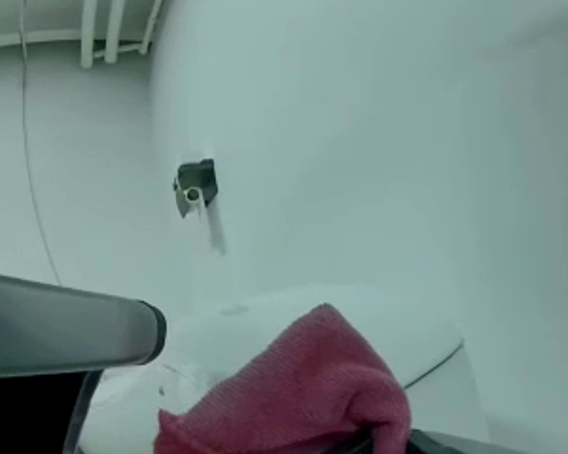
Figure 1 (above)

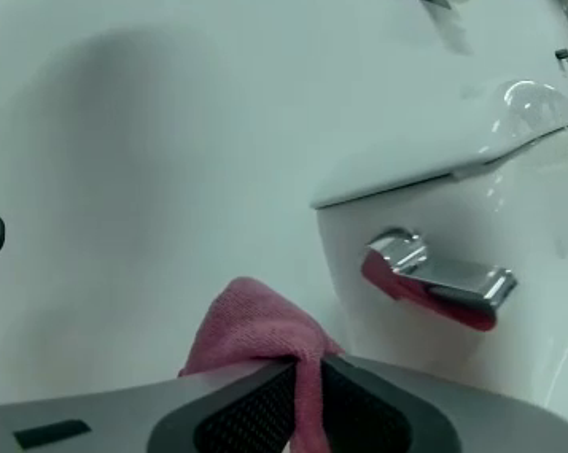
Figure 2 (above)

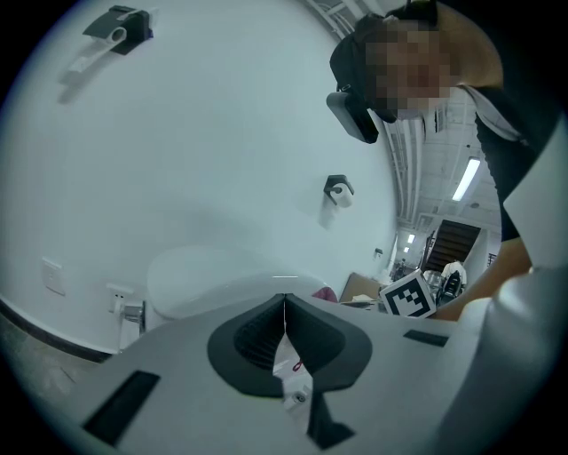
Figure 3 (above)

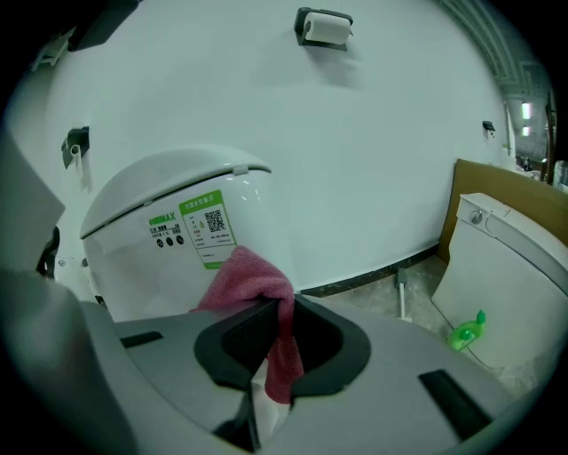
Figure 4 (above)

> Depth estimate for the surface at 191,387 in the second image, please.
It's 72 mm away.
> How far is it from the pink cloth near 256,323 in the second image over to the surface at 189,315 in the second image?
My estimate is 270 mm.
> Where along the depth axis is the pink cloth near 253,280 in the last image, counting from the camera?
99 mm from the camera.
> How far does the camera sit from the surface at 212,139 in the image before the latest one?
Its depth is about 311 mm.
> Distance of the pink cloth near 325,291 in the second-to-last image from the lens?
Estimated at 240 mm.
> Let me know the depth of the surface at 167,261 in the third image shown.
That's 297 mm.
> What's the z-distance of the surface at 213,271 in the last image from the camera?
It's about 123 mm away.
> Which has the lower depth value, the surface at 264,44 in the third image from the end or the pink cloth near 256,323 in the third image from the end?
I'd say the pink cloth near 256,323 in the third image from the end.
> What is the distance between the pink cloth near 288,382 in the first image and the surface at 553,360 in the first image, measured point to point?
Straight line: 298 mm.
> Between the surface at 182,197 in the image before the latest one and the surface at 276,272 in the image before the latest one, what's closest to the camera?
Closer: the surface at 182,197 in the image before the latest one
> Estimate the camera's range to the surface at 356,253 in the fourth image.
523 mm, roughly.
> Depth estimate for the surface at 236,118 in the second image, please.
Maybe 335 mm.
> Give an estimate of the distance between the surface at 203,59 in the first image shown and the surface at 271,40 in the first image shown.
Straight line: 545 mm.
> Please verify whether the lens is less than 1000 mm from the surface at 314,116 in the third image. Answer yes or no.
Yes
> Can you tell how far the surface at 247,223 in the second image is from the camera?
Looks like 349 mm.
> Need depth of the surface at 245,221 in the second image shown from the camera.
Roughly 348 mm.
